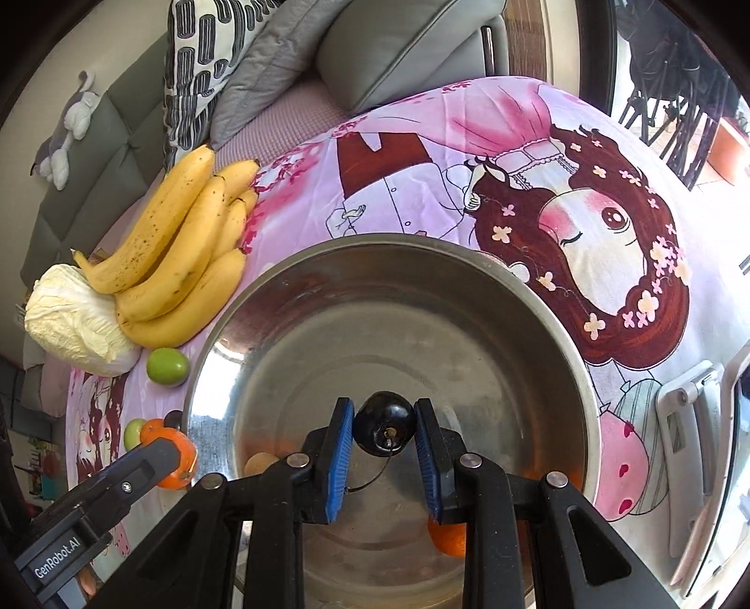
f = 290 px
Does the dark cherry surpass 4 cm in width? no
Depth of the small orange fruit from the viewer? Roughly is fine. around 10 cm
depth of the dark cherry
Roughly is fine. around 11 cm
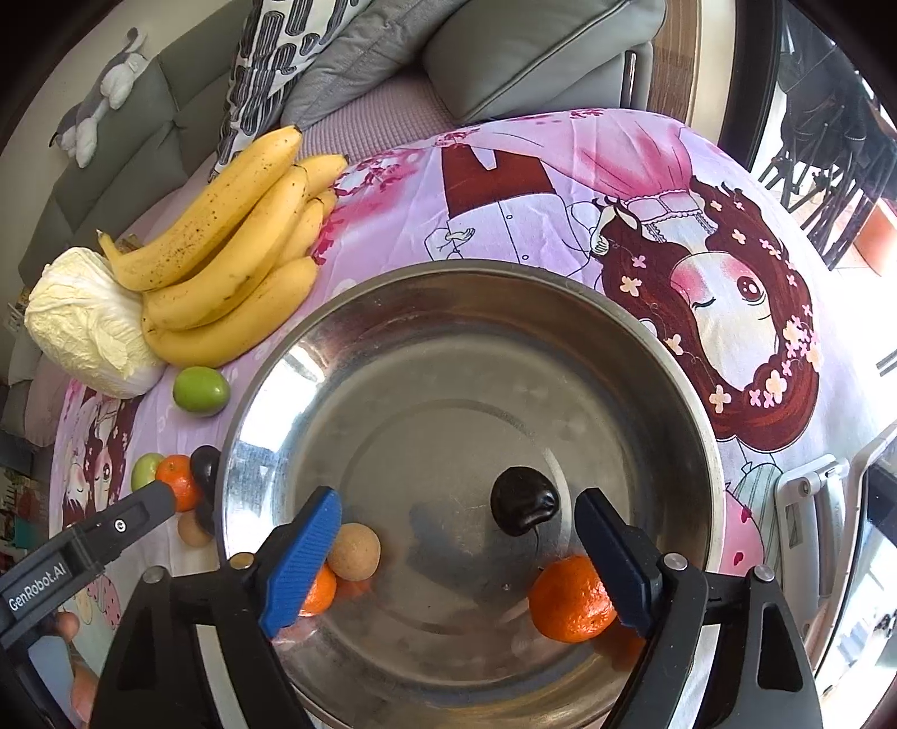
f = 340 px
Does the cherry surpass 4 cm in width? no
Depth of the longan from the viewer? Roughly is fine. around 14 cm
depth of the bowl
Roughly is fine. around 18 cm
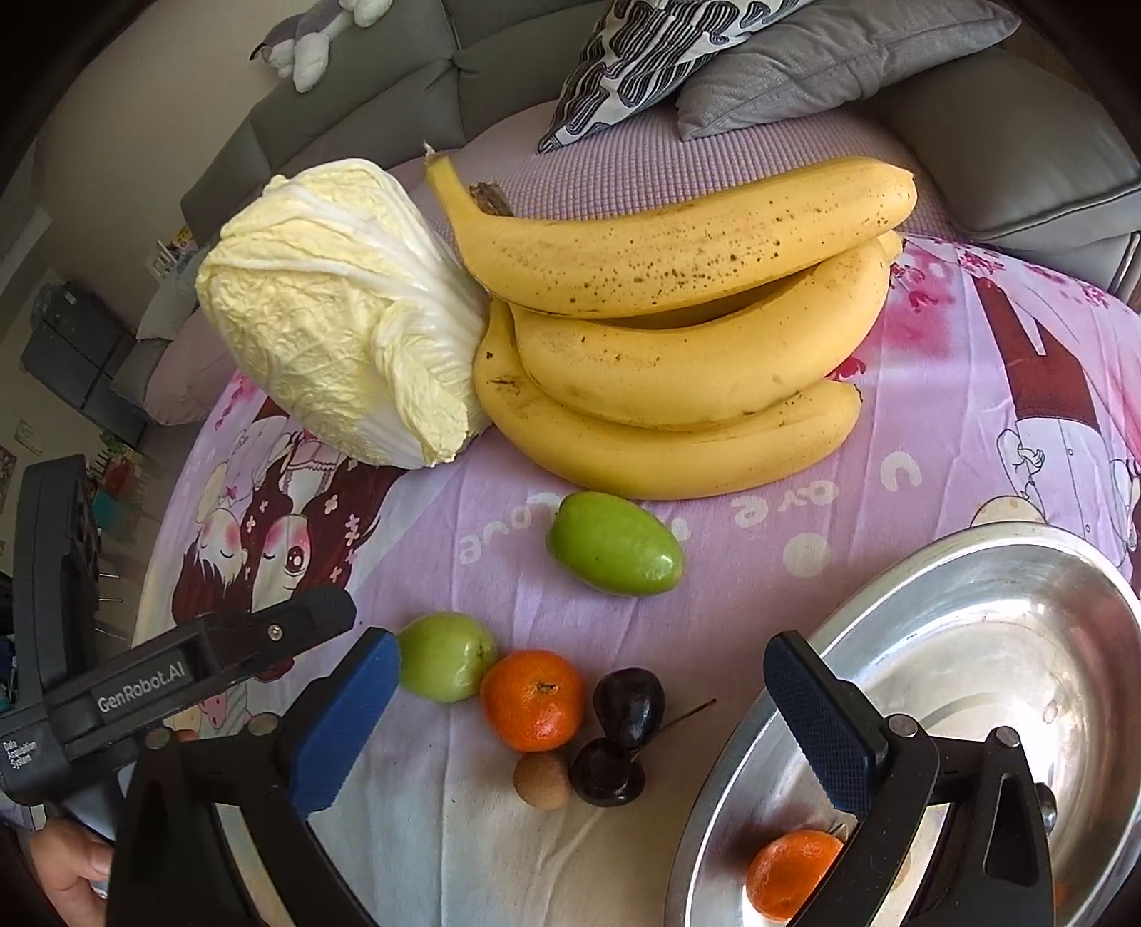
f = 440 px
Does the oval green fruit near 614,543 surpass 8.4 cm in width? no
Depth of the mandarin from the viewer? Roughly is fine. around 14 cm
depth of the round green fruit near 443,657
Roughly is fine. around 16 cm
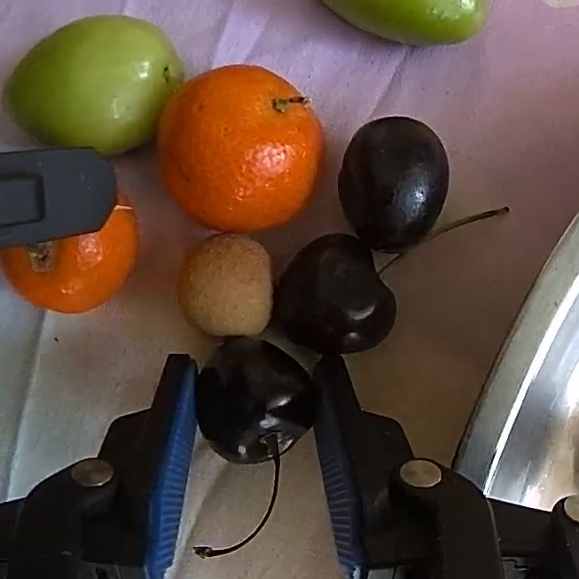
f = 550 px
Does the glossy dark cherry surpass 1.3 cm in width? yes
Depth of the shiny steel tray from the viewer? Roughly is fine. around 9 cm
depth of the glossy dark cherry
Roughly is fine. around 11 cm
